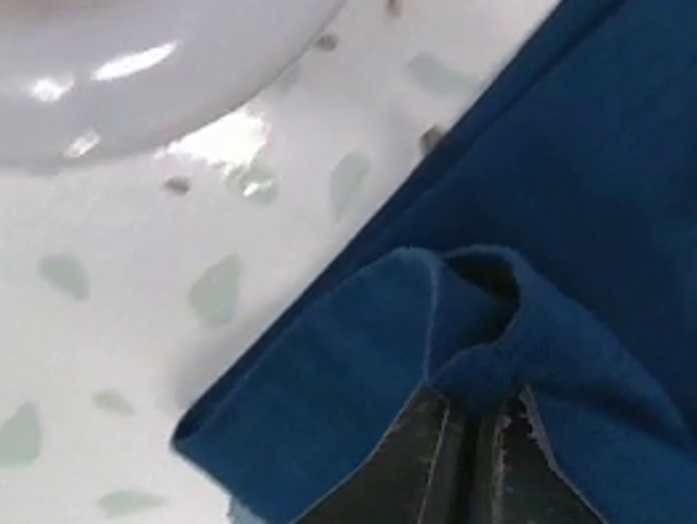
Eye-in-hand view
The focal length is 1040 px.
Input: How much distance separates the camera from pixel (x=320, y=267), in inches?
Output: It's 8.6 inches away.
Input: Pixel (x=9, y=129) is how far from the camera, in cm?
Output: Maybe 10.2 centimeters.
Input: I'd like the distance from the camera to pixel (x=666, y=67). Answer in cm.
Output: Close to 19.2 centimeters.
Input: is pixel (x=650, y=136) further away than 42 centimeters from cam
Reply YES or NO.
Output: NO
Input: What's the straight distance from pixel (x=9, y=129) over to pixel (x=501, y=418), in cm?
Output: About 6.1 centimeters apart.
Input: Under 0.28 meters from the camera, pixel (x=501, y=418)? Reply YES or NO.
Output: YES
